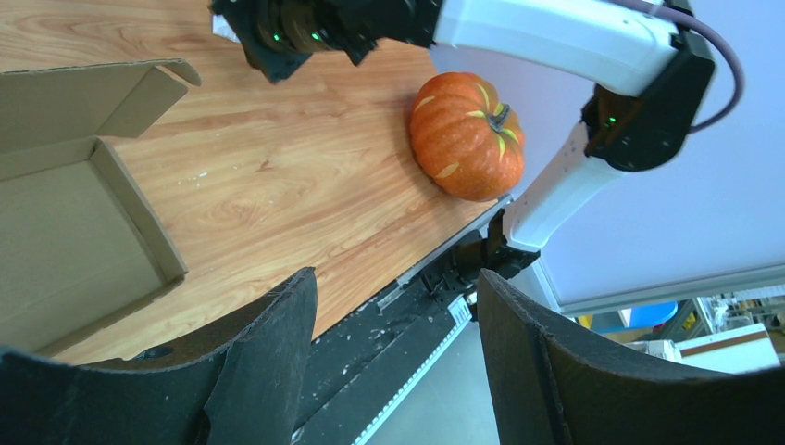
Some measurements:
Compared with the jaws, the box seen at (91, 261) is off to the left.
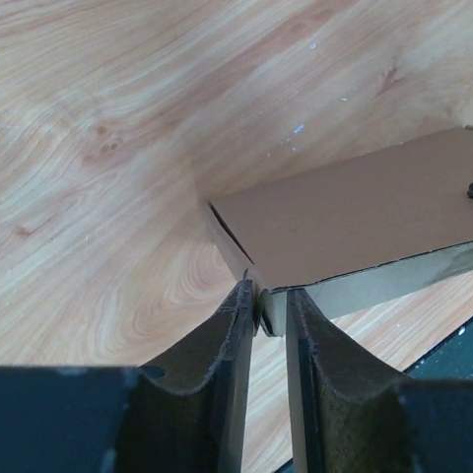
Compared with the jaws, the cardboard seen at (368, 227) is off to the right.
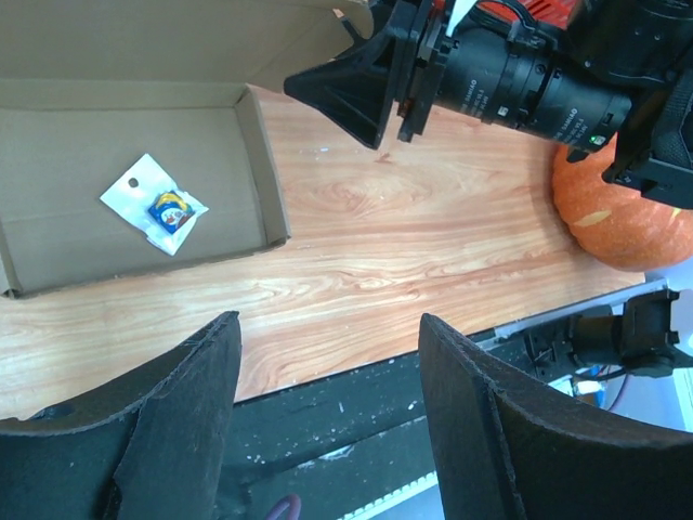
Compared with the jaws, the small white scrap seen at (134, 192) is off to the left.
